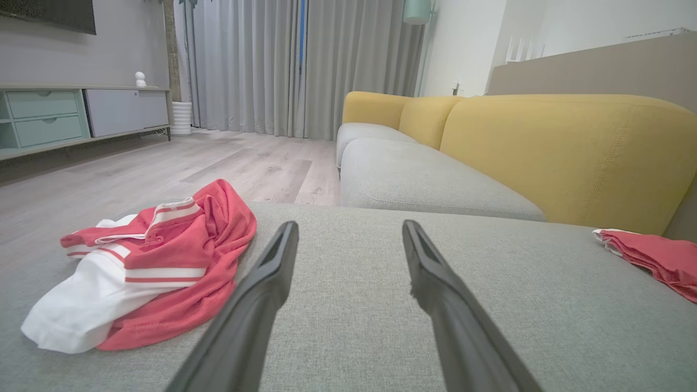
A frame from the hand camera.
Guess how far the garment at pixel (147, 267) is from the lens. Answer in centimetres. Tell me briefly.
Close to 21.5 cm.
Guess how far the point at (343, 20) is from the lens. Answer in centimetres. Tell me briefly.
Close to 328.2 cm.
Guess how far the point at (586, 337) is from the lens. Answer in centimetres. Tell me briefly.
Close to 25.0 cm.
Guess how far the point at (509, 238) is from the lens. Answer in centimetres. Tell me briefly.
Close to 43.3 cm.
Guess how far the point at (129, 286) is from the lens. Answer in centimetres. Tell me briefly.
Close to 20.8 cm.
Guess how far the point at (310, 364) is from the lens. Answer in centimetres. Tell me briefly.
Close to 20.5 cm.
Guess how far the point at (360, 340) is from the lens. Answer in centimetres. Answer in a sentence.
The depth is 22.8 cm.
